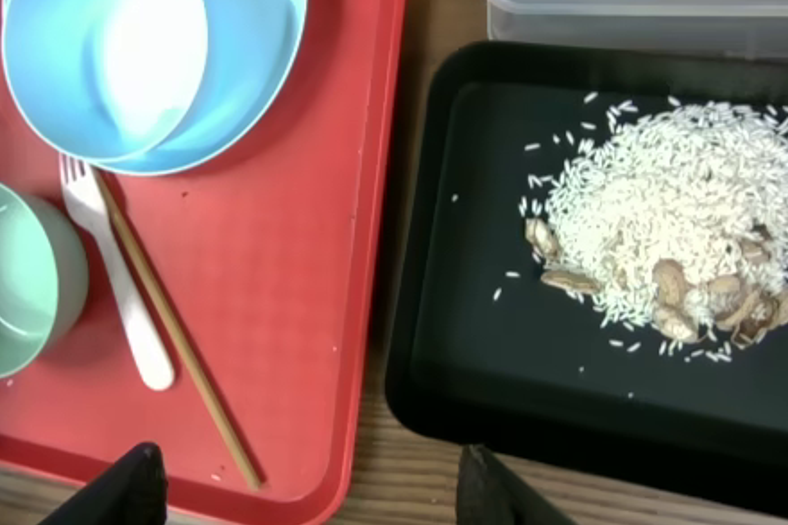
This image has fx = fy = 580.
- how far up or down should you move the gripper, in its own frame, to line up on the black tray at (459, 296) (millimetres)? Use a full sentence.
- In the gripper's own frame, the vertical correction needed to align with the black tray at (459, 296) is 74 millimetres down.
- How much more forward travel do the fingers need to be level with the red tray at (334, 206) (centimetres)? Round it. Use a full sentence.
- Looking down the gripper's axis, the fingertips are behind the red tray at (334, 206) by 23 centimetres.
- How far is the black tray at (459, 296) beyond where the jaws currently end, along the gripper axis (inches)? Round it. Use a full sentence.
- Moving straight along its axis, the tool tip reaches the level of the black tray at (459, 296) after 8 inches.
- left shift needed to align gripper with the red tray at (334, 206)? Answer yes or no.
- No.
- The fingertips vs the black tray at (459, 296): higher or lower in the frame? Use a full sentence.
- In the frame, the fingertips appear lower than the black tray at (459, 296).
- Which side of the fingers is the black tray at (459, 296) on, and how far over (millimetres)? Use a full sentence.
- To be in line with the black tray at (459, 296), the fingertips should slide 77 millimetres to the right.
